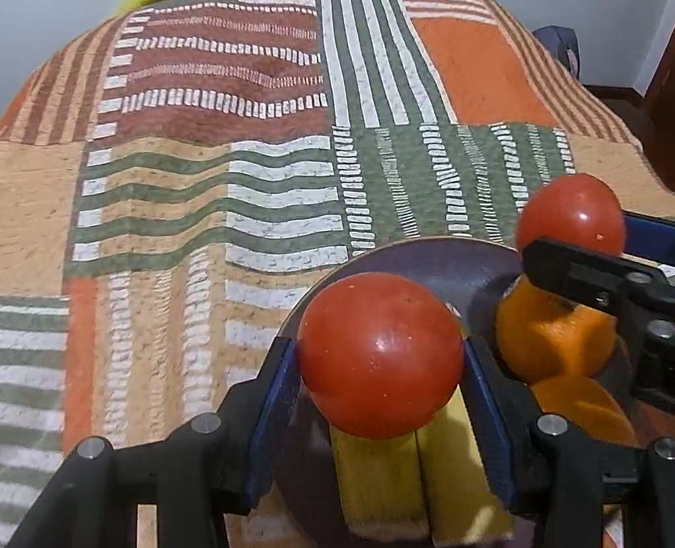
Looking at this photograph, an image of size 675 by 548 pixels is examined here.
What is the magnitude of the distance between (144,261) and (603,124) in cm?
45.8

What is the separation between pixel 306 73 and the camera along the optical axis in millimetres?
331

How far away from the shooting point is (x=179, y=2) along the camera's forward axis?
0.332 metres

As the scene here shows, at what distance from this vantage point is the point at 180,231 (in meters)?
0.245

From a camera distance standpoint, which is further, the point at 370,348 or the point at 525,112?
the point at 525,112

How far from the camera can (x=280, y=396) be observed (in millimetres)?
99

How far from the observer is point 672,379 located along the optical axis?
0.063 m

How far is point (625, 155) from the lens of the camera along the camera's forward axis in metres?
0.337

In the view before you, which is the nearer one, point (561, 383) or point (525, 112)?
point (561, 383)

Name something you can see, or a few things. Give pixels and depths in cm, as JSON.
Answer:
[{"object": "plate", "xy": [434, 267], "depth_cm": 22.4}]

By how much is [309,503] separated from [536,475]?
0.398ft

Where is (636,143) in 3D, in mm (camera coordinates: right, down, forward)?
(343, -147, 358)

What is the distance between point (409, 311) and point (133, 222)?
0.209m

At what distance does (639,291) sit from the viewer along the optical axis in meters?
0.086

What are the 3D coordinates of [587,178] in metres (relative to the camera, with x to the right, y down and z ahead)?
(0.092, -0.035, 0.127)

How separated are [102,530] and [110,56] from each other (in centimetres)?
36.2

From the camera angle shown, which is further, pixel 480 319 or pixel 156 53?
pixel 156 53

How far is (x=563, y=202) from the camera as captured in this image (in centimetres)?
12.7
